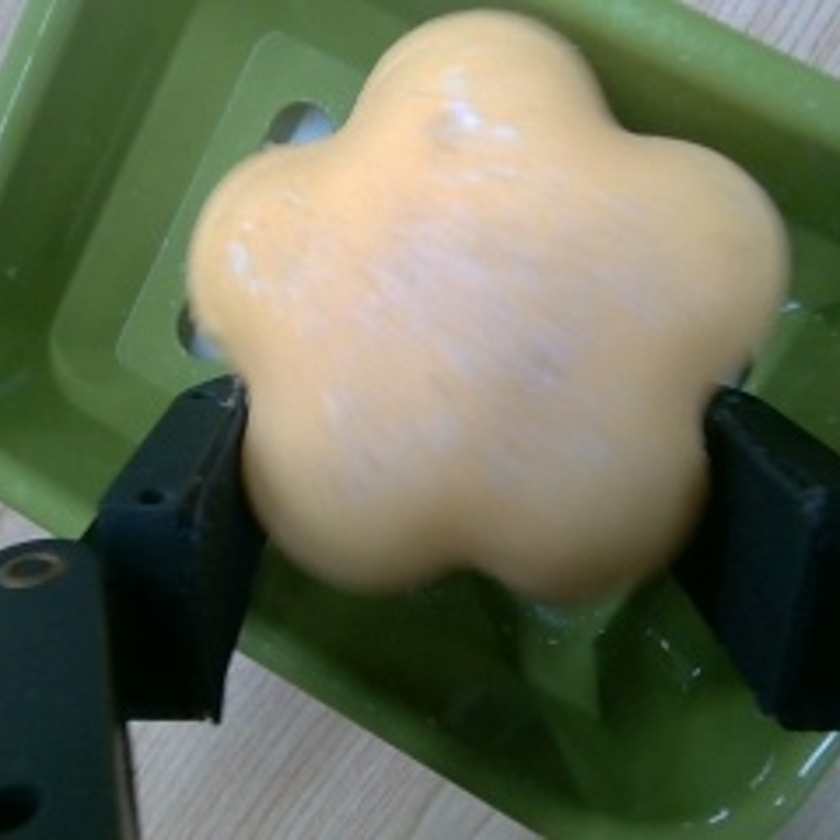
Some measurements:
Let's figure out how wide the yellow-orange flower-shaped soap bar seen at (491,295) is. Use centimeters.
approximately 6.1 cm
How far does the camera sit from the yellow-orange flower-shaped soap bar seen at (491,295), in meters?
approximately 0.073 m
